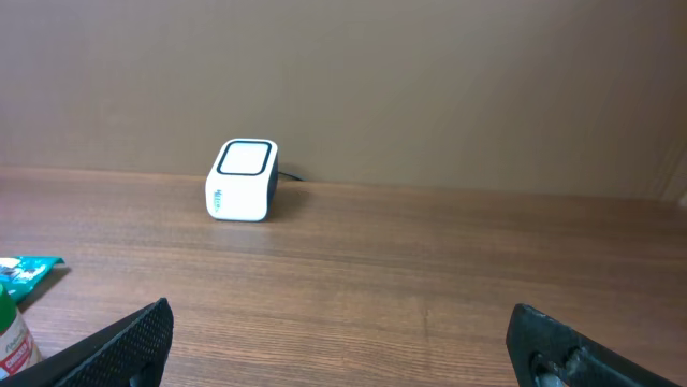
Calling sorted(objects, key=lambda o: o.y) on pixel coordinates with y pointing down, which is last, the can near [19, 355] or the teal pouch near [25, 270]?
the can

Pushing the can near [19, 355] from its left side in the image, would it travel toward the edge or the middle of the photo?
the middle

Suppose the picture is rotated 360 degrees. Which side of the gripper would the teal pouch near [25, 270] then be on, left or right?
left

